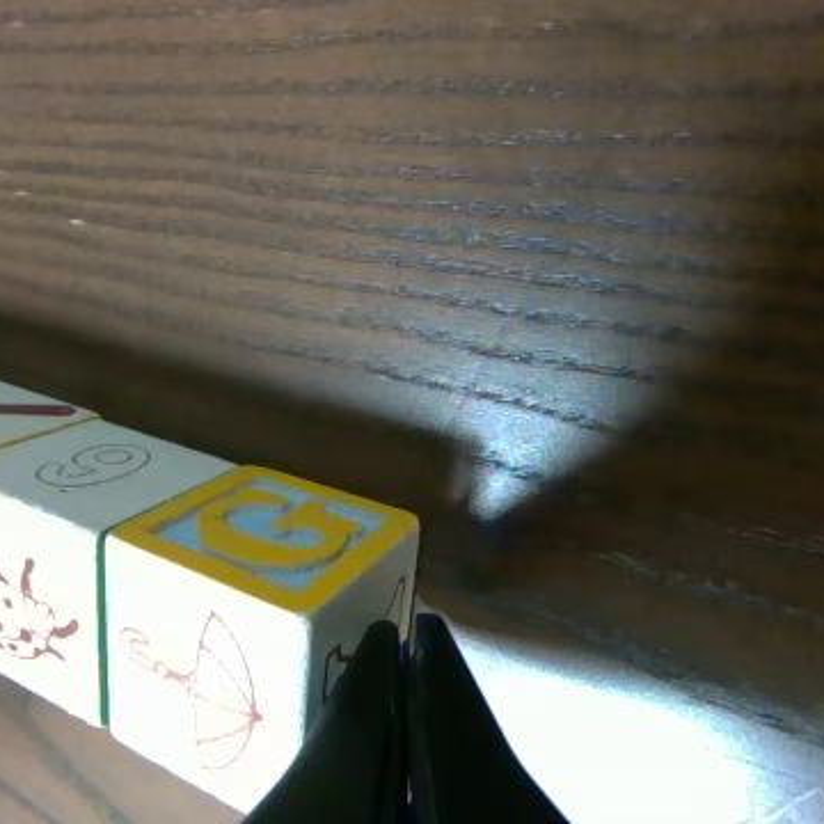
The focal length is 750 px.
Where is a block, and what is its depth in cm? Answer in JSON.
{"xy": [257, 568], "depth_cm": 8.3}
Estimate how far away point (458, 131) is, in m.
0.088
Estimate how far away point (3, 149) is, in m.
0.124
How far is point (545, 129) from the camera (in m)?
0.083
